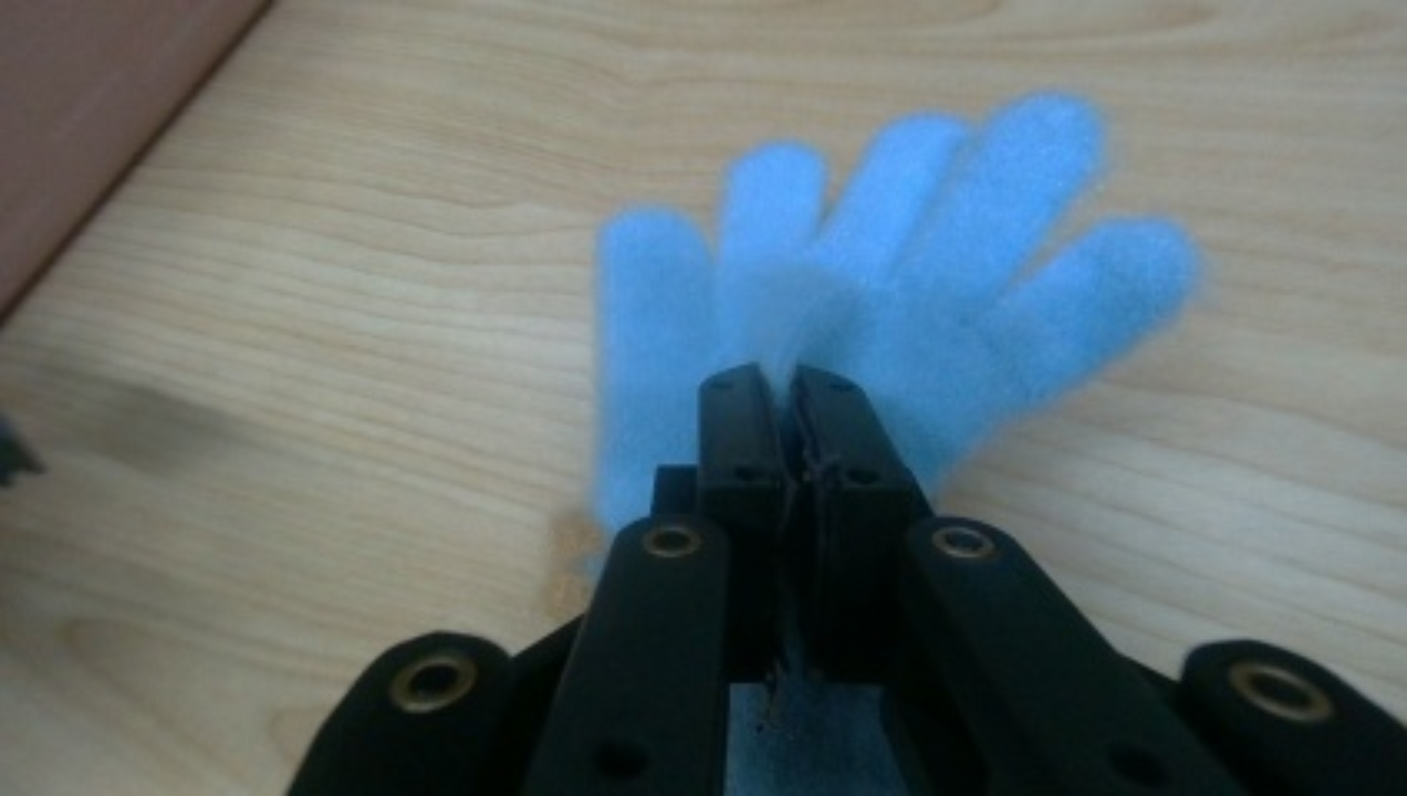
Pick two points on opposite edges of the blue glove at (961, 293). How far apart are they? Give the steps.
Physical span ≈ 12.7 cm
Endpoints: (602, 352), (1195, 256)
Apparent span = √((1195 − 602)² + (352 − 256)²) = 601 px
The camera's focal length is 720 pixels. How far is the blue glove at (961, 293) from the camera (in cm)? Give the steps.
Depth = focal length × physical span / apparent span = 720 × 12.7 / 601 = 15.2 cm
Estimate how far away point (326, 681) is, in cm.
14.0
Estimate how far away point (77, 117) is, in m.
0.206
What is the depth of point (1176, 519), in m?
0.128
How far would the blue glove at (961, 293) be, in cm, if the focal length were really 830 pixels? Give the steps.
Depth = focal length × physical span / apparent span = 830 × 12.7 / 601 = 17.5 cm
